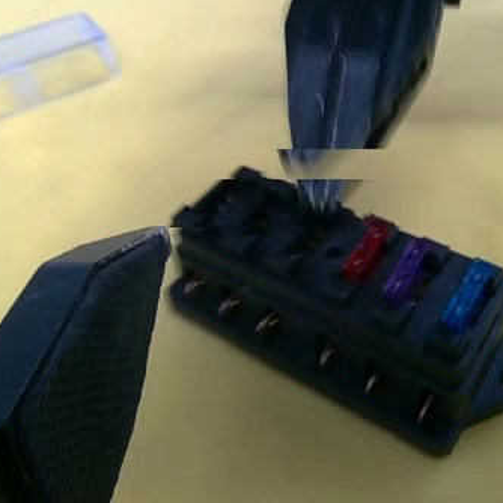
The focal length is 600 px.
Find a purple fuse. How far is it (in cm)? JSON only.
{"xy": [402, 277], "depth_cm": 14.6}
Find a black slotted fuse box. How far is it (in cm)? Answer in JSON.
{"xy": [372, 313], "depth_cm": 14.0}
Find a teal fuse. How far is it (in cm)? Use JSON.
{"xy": [460, 310], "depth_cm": 13.7}
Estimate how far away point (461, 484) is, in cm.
13.9
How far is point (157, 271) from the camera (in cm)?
9.7
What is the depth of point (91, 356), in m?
0.070
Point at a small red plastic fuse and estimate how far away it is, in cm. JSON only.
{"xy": [369, 247], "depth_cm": 15.4}
